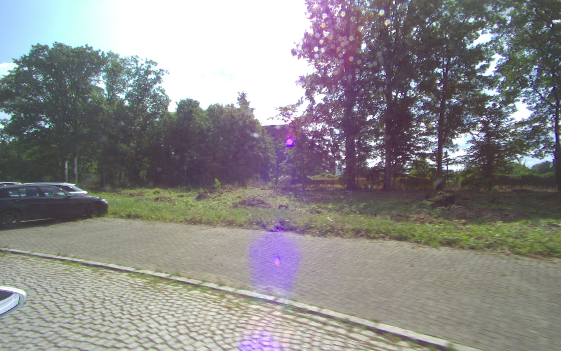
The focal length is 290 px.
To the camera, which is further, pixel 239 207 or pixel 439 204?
pixel 439 204

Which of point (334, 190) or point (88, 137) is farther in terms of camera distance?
point (88, 137)

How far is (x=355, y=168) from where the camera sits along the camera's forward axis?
128 ft

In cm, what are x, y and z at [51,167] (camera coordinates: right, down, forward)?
(-3847, -213, 4804)

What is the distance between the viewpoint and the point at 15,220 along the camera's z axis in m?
11.1

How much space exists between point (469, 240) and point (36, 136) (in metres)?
57.3

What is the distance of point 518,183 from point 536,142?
5561 millimetres

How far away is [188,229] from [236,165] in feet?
147

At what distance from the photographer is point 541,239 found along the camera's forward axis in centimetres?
654

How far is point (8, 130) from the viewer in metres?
43.7

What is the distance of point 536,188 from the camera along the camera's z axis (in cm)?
3438

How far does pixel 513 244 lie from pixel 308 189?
30311 mm

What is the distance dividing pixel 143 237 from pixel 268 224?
151 inches

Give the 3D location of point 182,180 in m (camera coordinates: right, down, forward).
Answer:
(-19.85, -0.08, 57.61)

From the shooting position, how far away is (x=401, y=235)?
7.68 m

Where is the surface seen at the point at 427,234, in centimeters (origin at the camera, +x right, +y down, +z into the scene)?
(380, 133, 747)

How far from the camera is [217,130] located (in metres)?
51.4

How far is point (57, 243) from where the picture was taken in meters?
7.47

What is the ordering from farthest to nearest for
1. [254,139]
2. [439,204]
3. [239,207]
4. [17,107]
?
[254,139]
[17,107]
[439,204]
[239,207]

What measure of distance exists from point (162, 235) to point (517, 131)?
42690 millimetres

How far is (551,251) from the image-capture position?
19.7 ft

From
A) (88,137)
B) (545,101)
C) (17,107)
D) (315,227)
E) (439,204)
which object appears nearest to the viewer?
(315,227)
